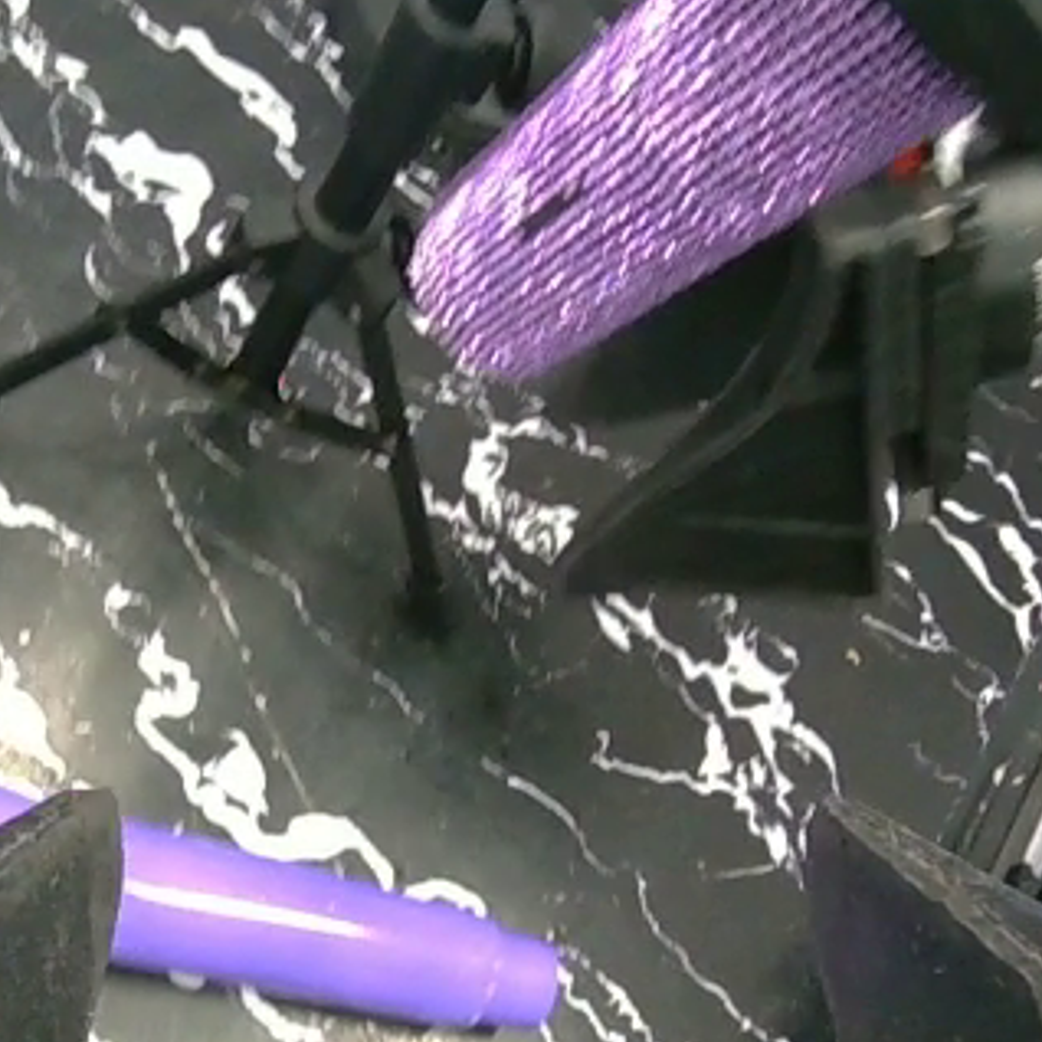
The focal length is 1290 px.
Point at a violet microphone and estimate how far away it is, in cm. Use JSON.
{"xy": [758, 83], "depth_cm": 17.3}
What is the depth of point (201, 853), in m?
0.314
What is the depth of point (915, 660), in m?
0.484
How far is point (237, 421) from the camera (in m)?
0.393
